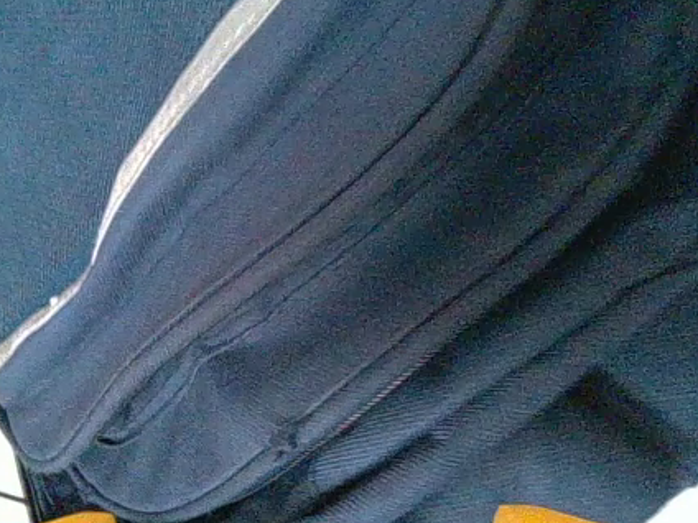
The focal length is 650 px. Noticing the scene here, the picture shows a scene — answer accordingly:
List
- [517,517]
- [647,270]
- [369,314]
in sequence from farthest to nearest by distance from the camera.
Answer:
[369,314] → [647,270] → [517,517]

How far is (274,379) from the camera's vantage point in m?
0.154

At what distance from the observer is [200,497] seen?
170 millimetres

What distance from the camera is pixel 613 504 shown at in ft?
0.413

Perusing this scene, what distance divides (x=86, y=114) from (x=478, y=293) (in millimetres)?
133

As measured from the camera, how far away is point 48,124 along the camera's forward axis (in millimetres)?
204

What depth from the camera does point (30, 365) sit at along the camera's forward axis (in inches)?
7.91

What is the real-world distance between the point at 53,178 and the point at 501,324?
151 millimetres

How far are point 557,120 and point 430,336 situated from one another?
47 mm

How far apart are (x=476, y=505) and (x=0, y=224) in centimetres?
18.4

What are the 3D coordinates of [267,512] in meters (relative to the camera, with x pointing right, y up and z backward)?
(-0.021, -0.064, -0.160)

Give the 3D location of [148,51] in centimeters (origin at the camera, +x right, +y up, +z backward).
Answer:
(-5.4, 5.7, -17.5)

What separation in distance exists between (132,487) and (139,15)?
0.138 meters

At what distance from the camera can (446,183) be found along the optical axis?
13.3cm

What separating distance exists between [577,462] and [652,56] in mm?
74

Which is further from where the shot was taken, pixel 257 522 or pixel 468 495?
pixel 257 522

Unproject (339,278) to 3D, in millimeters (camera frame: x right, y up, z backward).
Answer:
(-2, -4, -146)

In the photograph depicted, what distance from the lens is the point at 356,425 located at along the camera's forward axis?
0.142 meters

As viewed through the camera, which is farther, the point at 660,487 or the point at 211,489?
the point at 211,489

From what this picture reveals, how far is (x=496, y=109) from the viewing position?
0.127 m

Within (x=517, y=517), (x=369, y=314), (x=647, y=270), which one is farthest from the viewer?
(x=369, y=314)

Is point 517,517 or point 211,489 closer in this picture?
point 517,517

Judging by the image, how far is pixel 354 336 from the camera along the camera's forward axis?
5.61 inches
